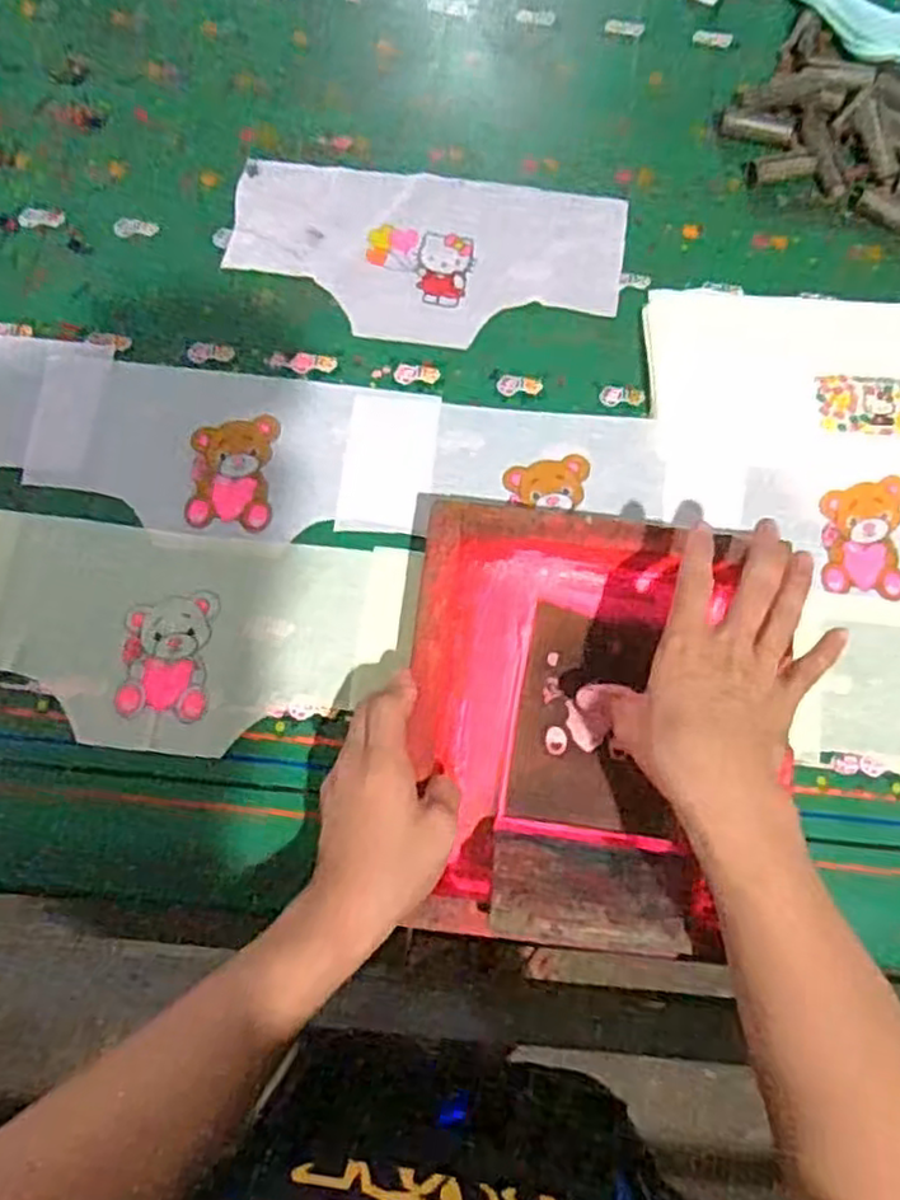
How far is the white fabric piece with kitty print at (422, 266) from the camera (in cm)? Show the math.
Edges: (228, 235), (619, 284)
Physical span ≈ 30.8 cm
Apparent span = √((619 - 228)² + (284 - 235)²) = 394 px
Focal length ≈ 840 px
Depth = focal length · physical span / apparent span = 840 · 30.8 / 394 = 65.7 cm
